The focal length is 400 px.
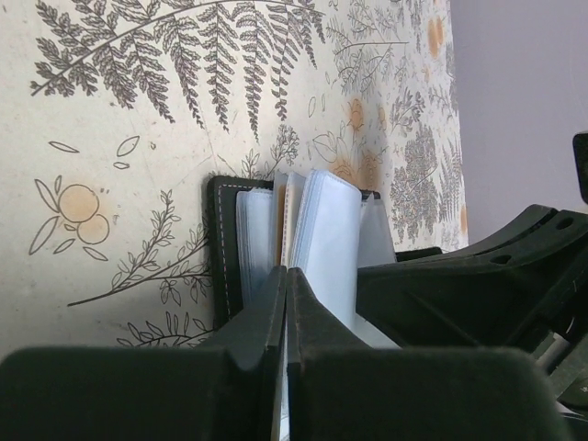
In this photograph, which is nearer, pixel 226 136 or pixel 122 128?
pixel 122 128

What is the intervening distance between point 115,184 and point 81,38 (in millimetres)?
37

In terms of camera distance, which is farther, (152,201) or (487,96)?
(487,96)

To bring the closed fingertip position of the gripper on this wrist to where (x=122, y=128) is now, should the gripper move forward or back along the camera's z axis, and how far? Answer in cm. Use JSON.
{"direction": "back", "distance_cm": 4.0}

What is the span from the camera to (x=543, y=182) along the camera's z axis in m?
0.54

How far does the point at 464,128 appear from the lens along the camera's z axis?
562mm

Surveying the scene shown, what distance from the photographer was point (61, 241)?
0.09 metres

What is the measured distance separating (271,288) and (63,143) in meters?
0.07

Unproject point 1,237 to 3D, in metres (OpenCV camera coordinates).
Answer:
(-0.063, 0.004, 0.084)

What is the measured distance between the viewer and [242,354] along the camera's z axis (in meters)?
0.07

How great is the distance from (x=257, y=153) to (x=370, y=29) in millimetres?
160

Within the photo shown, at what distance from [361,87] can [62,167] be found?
0.20 meters

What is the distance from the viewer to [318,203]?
0.528ft

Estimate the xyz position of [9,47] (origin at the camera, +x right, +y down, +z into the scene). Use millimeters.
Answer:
(-62, -38, 86)

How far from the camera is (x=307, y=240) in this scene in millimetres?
157

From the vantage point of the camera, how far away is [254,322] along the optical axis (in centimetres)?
9.2

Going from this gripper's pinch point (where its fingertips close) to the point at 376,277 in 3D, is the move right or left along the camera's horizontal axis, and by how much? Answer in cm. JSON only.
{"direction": "right", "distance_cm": 4.3}

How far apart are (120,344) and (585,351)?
18.2cm

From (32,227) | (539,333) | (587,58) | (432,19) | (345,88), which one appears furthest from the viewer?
(587,58)

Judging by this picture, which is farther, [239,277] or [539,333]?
[539,333]

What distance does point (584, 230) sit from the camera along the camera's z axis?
0.17 metres

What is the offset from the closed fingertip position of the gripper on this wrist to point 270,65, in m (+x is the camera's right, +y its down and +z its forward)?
(-0.008, -0.086, 0.019)

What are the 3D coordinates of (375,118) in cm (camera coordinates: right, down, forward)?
(5.5, -6.9, 26.8)

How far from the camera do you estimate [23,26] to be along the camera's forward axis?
8.9cm

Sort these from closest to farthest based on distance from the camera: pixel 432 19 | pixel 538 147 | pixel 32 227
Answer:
1. pixel 32 227
2. pixel 432 19
3. pixel 538 147

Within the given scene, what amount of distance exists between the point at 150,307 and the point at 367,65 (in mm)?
210

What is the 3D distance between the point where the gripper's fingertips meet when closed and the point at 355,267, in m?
0.05
